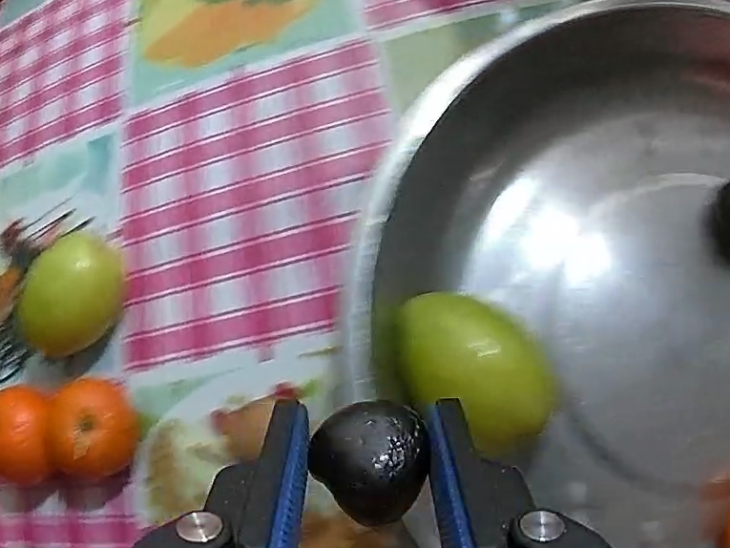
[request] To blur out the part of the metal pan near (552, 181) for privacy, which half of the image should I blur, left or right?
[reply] right
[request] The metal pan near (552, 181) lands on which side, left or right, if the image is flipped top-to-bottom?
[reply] right
